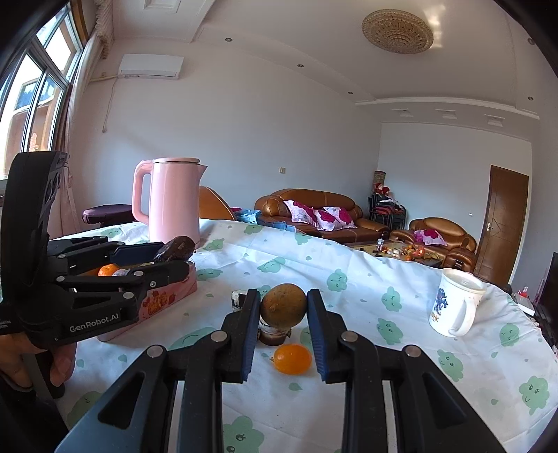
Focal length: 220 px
Along the viewing direction, how far away is the pink-sided box (centimeters)? Reply in plain English. Relative to the camera, the pink-sided box sits at a depth of 27.5 cm.
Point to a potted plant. I can't spot any potted plant.
Which is the closer of the two, the surface at [357, 268] or the surface at [355, 365]? Reply in plain English. Of the two, the surface at [357, 268] and the surface at [355, 365], the one nearest the camera is the surface at [355, 365].
Where in the image do you see a small orange, and how far from the camera (in centimeters)? [292, 359], 18.9 cm
Give the range difference of the surface at [210, 110] relative to the surface at [429, 321]. (in centimeters) Reply in plain English. The offset in depth of the surface at [210, 110] relative to the surface at [429, 321] is 194.3 cm.
